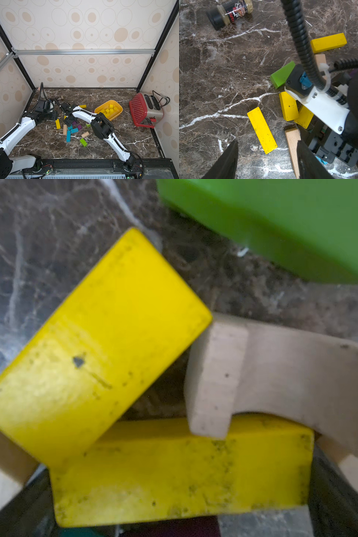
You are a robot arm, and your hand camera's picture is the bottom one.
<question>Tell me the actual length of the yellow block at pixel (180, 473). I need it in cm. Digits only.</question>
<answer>8.6</answer>
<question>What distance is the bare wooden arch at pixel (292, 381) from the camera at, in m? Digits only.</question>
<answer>0.085</answer>
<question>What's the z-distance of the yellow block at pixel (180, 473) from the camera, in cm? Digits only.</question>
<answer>8.2</answer>
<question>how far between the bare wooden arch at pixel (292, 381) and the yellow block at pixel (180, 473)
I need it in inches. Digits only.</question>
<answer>1.9</answer>
